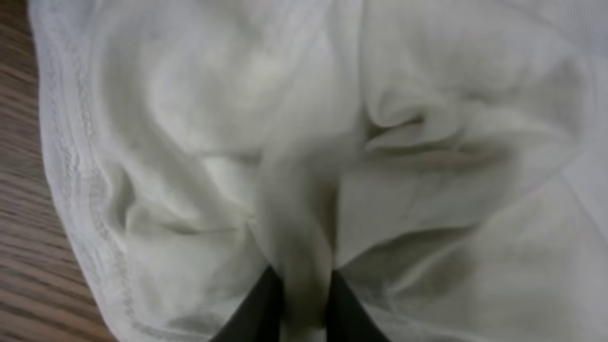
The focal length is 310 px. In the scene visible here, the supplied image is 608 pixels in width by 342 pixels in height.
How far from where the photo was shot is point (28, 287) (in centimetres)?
9.1

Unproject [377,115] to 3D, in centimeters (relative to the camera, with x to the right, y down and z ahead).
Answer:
(2.2, -1.7, 9.4)

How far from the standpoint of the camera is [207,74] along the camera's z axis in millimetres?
89

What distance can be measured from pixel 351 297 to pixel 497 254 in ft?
0.235

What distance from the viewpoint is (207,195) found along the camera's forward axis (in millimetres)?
94

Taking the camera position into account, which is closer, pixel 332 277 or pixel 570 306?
pixel 332 277

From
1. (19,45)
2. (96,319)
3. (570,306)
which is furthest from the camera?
(570,306)

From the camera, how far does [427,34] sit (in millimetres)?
94

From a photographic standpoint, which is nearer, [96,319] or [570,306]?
[96,319]

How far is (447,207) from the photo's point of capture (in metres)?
0.102

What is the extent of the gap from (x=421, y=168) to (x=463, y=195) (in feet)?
0.058

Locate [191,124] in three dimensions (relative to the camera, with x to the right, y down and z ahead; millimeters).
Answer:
(-34, -14, 91)

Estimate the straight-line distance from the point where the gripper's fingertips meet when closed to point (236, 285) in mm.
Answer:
21

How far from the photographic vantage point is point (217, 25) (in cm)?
8.7

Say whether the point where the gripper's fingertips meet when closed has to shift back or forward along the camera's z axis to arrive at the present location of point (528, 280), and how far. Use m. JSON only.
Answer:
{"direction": "forward", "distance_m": 0.020}

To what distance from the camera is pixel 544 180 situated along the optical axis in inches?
4.19

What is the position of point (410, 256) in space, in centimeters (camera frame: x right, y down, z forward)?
(3.6, 2.9, 10.5)

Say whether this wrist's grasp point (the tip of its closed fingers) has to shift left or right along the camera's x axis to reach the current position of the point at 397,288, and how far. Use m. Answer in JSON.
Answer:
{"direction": "right", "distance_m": 0.033}

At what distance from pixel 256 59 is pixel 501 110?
0.078 metres

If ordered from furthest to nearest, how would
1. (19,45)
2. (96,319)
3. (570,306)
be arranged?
(570,306) → (96,319) → (19,45)

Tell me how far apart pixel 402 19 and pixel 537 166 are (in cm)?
6.7

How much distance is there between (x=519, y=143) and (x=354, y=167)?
5.5 centimetres

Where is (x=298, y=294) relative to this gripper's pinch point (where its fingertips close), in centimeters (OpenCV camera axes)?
(-0.1, 0.4, 0.0)

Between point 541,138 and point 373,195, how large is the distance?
0.058 meters

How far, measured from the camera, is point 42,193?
8.5 centimetres

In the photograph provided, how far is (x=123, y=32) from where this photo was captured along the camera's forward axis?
8.6 centimetres

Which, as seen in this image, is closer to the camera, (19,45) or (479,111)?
(19,45)
